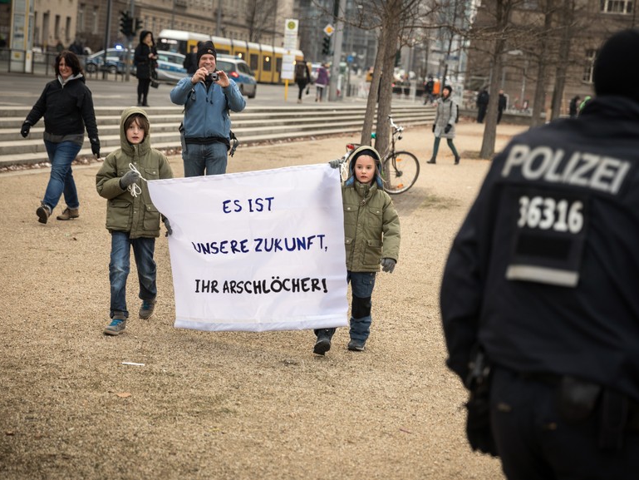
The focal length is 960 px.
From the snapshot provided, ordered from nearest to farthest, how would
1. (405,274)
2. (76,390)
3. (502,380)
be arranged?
(502,380) → (76,390) → (405,274)

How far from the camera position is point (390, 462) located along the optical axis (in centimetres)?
477

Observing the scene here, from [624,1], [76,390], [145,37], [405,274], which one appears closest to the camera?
[76,390]

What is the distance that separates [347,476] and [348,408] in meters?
1.04

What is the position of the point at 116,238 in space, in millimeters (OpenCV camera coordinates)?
(-1464, -12, 6983)

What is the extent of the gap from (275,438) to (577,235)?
294 cm

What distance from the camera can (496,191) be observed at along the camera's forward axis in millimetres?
2562

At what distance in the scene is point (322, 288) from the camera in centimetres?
666

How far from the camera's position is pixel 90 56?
158 feet

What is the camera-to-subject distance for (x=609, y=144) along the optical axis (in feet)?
8.05

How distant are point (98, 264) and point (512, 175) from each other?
7261mm

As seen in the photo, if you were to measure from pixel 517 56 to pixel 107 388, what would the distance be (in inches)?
1403

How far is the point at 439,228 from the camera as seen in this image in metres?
13.4

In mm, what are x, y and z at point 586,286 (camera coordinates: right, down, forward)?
(660, 115, 2375)

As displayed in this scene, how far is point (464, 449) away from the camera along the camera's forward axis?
5.07 m

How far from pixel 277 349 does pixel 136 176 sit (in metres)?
1.57

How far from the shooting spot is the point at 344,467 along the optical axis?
4671 mm

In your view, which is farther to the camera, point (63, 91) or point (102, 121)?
point (102, 121)

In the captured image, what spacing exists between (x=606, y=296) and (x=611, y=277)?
0.17 ft

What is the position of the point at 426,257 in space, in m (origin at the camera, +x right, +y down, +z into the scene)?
(1.23, 0.20, 11.08)

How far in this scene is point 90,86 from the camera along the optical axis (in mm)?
33212

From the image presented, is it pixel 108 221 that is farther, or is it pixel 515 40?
pixel 515 40

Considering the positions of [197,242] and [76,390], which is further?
[197,242]
